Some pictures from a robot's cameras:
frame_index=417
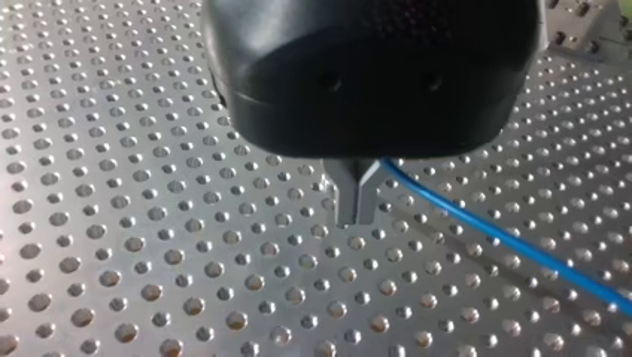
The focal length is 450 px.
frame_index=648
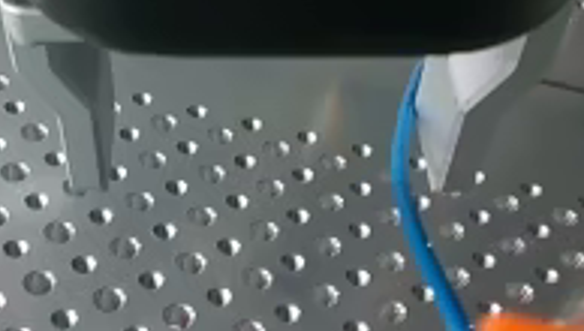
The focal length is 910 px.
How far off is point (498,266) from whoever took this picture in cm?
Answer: 30 centimeters
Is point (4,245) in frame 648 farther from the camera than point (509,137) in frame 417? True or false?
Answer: False
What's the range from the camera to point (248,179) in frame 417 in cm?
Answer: 25 centimeters
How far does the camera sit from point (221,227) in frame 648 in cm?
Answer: 28 centimeters
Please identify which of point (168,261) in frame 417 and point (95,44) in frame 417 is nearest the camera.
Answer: Point (168,261) in frame 417
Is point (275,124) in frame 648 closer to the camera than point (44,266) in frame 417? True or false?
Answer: False
